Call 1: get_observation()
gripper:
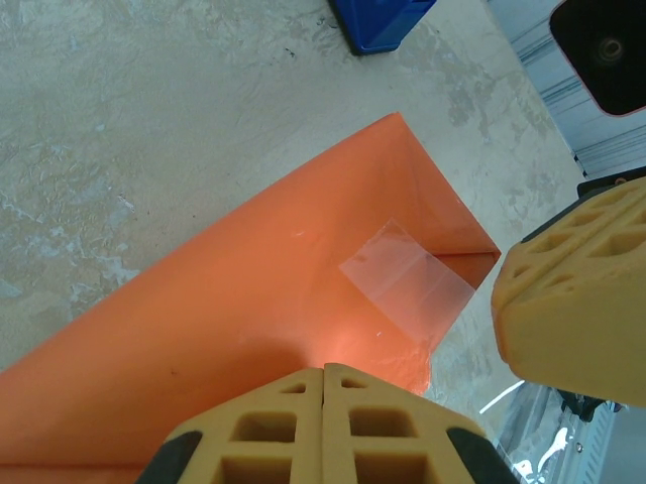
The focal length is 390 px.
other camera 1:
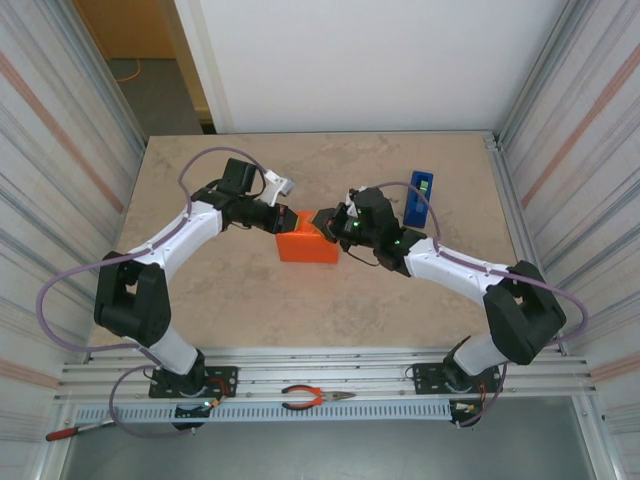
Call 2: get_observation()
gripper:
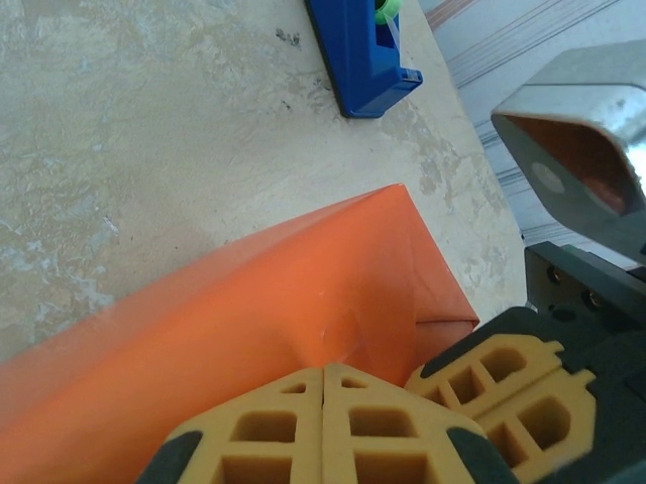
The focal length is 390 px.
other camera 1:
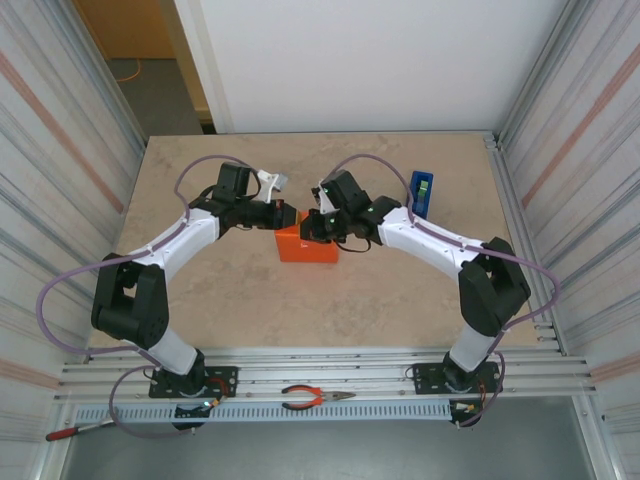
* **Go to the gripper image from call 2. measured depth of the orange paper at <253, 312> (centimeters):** 9
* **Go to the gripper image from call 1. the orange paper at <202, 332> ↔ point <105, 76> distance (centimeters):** 22
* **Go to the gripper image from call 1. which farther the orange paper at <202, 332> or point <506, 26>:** point <506, 26>
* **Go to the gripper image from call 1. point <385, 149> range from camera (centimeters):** 13
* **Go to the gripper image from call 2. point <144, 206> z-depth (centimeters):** 24
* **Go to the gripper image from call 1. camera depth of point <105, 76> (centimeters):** 23
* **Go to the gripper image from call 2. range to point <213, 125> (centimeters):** 28
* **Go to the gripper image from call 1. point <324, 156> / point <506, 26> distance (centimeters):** 64
